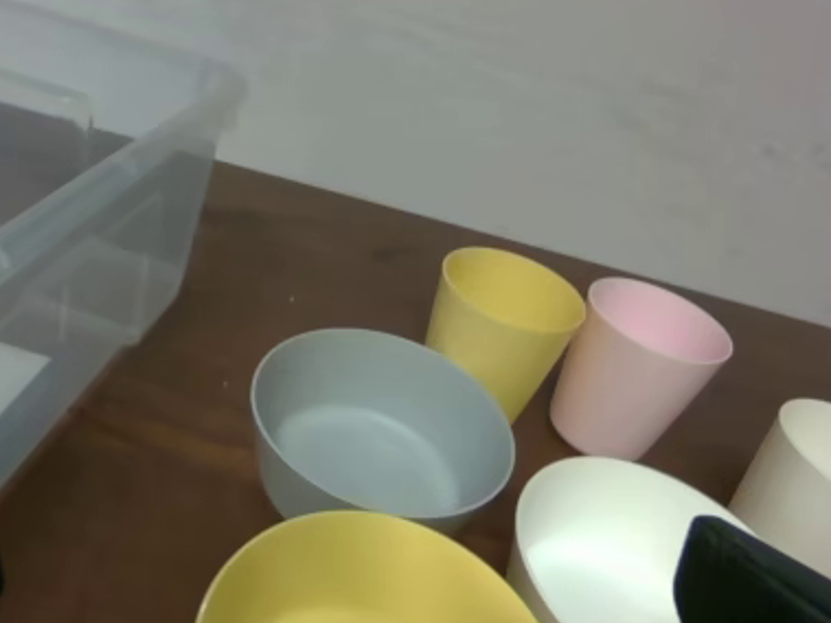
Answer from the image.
The scene depth at the yellow bowl at (360, 615) is 10.6 inches.
The camera is separated from the yellow cup at (501, 277) by 15.4 inches.
From the fingertips, the distance to the pink cup at (647, 354) comes to 11.5 inches.
To point right at the yellow bowl at (360, 615), the image-frame shift for the gripper is down.
Distance from the claw tips to the grey bowl at (384, 431) is estimated at 10.8 inches.
To line the gripper up with the yellow cup at (501, 277), it needs to move 3.7 inches right.
The lateral move that lines the hand up with the yellow bowl at (360, 615) is 0.5 inches right.
